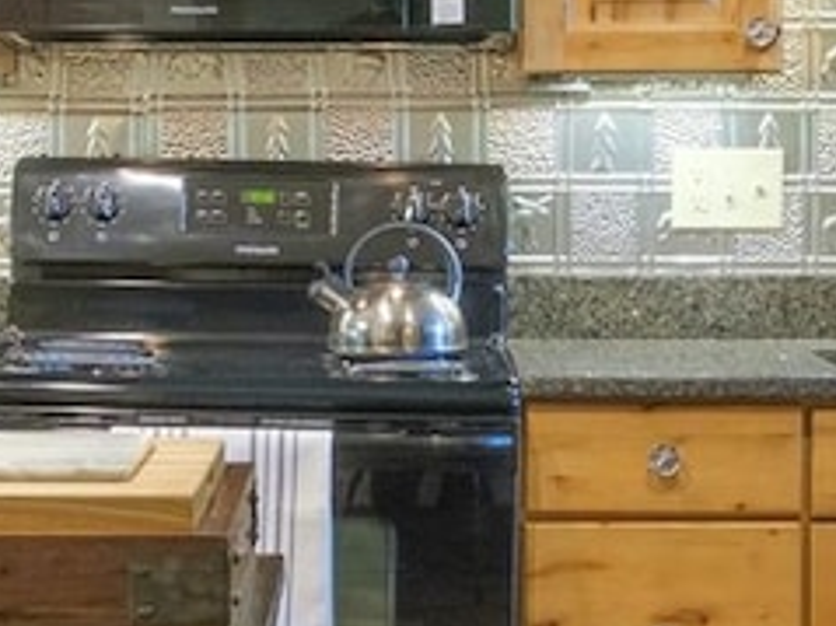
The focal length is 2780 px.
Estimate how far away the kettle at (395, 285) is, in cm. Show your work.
Opposite edges: (310, 291), (462, 291)
True size ≈ 20.9 cm
Size in pixels = 462 - 310 = 152 px
Depth = focal length · true size / size in pixels = 2780 · 20.9 / 152 = 382.2 cm
